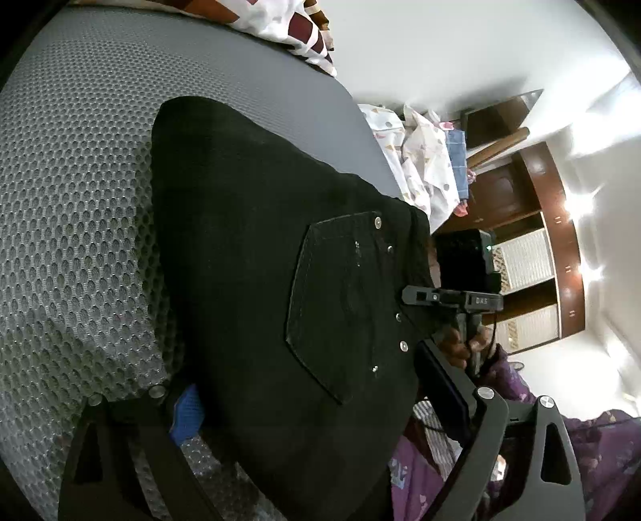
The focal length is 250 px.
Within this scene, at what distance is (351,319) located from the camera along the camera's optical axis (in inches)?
5.57

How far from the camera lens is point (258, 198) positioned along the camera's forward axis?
103mm

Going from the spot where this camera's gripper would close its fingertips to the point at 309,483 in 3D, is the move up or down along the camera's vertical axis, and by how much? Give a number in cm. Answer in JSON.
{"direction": "down", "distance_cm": 6.6}

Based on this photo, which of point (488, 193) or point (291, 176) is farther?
point (488, 193)

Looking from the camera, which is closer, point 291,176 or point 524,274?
point 291,176

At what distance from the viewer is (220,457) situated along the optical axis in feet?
0.296

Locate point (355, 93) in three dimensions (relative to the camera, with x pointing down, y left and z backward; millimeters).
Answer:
(-637, -121, -718)

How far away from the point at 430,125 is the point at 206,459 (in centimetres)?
109.8

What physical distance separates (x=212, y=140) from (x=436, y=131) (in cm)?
102.0

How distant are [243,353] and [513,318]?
161.45 inches

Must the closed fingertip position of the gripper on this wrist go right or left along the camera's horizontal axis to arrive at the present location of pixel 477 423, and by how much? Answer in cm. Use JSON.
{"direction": "right", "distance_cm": 5.1}

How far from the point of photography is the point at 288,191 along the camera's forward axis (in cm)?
11.6

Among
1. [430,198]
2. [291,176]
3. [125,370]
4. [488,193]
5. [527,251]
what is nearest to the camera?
[125,370]

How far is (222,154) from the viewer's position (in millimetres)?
91

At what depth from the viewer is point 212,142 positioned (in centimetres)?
8.8

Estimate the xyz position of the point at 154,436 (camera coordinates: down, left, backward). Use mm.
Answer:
(46, 46, -45)

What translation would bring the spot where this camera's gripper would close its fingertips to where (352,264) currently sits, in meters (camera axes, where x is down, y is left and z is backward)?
(-0.039, -0.020, -0.022)

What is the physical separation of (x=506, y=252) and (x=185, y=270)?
13.190ft

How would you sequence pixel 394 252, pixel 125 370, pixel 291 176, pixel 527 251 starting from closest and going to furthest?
pixel 125 370, pixel 291 176, pixel 394 252, pixel 527 251

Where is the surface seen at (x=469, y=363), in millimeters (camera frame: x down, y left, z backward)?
(133, -213, -291)

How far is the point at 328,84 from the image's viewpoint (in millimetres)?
412

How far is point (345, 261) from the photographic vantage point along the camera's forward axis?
0.146 metres

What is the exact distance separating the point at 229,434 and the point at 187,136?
0.418 feet

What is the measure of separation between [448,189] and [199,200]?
997 mm

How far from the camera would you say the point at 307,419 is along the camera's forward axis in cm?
10.0

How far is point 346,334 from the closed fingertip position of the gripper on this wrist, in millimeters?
15

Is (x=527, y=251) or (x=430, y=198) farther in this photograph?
(x=527, y=251)
